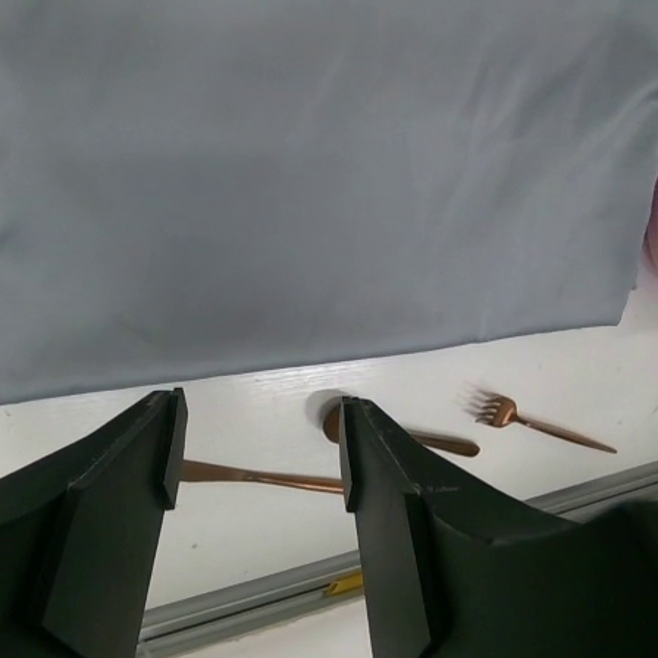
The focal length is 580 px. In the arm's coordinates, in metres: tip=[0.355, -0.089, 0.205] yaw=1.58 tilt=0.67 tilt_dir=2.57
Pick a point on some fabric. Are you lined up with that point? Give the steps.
Fabric: pixel (221, 179)
Where the gripper would land if lowered straight down: (138, 271)
Gap right in the picture ≈ 0.047 m
Gap up in the picture ≈ 0.046 m
Picture right, in the arm's axes = (cos(yaw), sin(yaw)) = (cos(1.58), sin(1.58)) = (-0.009, 1.000)
Picture up, in the arm's axes = (-sin(yaw), cos(yaw)) = (-1.000, -0.009)
Move = gap right * picture right + gap up * picture up = 0.047 * (-0.009, 1.000) + 0.046 * (-1.000, -0.009) = (-0.046, 0.047) m
Goal = tip + move = (0.355, -0.089) + (-0.046, 0.047) = (0.309, -0.042) m
Length of the move = sqrt((-0.046)^2 + 0.047^2) = 0.066 m
Lined up (within 0.02 m)? 0.066 >= 0.02, so no
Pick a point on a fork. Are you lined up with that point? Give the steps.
Fork: pixel (495, 410)
Where the gripper would land if lowered straight down: (138, 271)
Gap right in the picture ≈ 0.276 m
Gap up in the picture ≈ -0.140 m
Picture right, in the arm's axes = (cos(yaw), sin(yaw)) = (cos(1.58), sin(1.58)) = (-0.009, 1.000)
Picture up, in the arm's axes = (-sin(yaw), cos(yaw)) = (-1.000, -0.009)
Move = gap right * picture right + gap up * picture up = 0.276 * (-0.009, 1.000) + (-0.140) * (-1.000, -0.009) = (0.138, 0.277) m
Goal = tip + move = (0.355, -0.089) + (0.138, 0.277) = (0.493, 0.188) m
Length of the move = sqrt(0.138^2 + 0.277^2) = 0.309 m
Lined up (within 0.02 m)? 0.309 >= 0.02, so no
